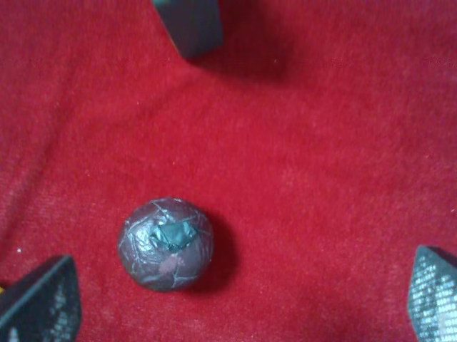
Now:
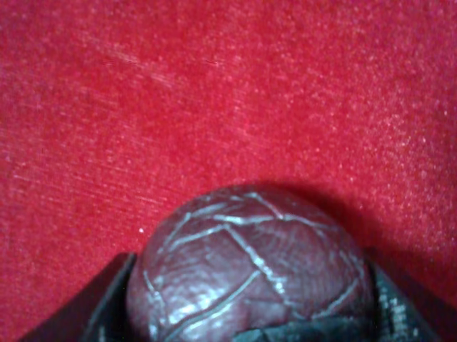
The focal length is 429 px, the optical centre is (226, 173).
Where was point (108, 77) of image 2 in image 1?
[134, 166]
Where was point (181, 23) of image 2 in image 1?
[163, 145]
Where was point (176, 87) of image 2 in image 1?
[161, 168]
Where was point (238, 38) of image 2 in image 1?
[184, 149]
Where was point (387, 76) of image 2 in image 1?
[239, 160]
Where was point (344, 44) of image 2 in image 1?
[222, 149]
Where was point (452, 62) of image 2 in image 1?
[261, 154]
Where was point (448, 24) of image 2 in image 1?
[257, 141]
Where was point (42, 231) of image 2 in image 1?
[99, 236]
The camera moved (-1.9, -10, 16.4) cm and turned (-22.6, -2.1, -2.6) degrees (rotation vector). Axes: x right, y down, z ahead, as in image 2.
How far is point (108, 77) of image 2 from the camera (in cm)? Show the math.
Same point in image 1: (134, 166)
Lens distortion: small
Corrected for the turn = (134, 166) rotated by (22.6, 2.1, 2.6) degrees = (147, -17)
Parallax in y = -17 - 77 = -94 px
Pixels from centre = -17 - 173 = -190 px
Depth = (focal length · move down - pixels from centre · move ahead) / parallax = (429 · (-10) - (-190) · 16.4) / (-94) = (-4290 - (-3116)) / (-94) = -1174 / (-94) = 12.5 cm
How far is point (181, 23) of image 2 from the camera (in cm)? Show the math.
Same point in image 1: (163, 145)
Lens distortion: small
Corrected for the turn = (163, 145) rotated by (22.6, 2.1, 2.6) degrees = (179, -42)
Parallax in y = -42 - 23 = -65 px
Pixels from centre = -42 - 173 = -215 px
Depth = (focal length · move down - pixels from centre · move ahead) / parallax = (429 · (-10) - (-215) · 16.4) / (-65) = (-4290 - (-3526)) / (-65) = -764 / (-65) = 11.8 cm
